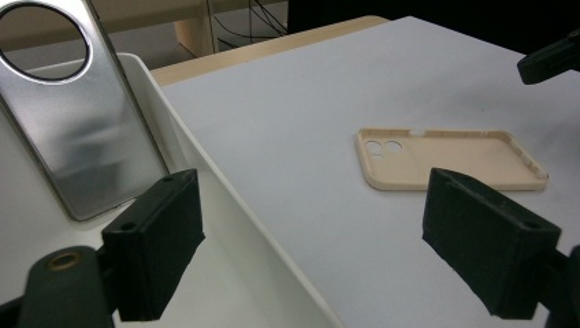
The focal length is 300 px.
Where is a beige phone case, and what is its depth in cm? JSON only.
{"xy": [452, 159], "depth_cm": 29.9}
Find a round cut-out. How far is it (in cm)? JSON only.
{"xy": [44, 43], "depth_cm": 131.4}
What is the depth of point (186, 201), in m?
0.087
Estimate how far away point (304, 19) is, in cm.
153.4
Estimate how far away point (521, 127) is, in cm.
34.4
